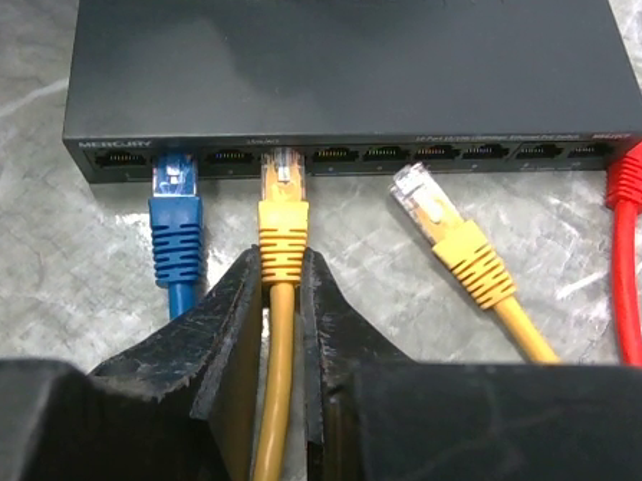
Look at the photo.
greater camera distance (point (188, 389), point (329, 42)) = Point (329, 42)
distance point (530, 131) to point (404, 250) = 5cm
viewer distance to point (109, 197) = 16cm
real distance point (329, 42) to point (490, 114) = 5cm
